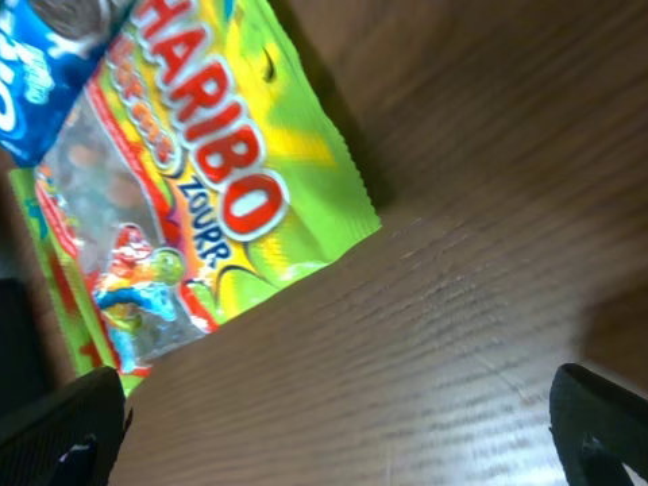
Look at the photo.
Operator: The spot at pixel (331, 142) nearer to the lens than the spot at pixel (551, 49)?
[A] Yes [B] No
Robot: B
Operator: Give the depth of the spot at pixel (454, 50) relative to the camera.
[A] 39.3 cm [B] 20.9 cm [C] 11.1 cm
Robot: C
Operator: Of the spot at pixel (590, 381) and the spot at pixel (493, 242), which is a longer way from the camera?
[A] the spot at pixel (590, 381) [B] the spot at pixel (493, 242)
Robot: B
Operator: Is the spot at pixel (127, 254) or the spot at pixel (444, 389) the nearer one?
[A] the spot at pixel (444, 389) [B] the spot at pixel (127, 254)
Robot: A
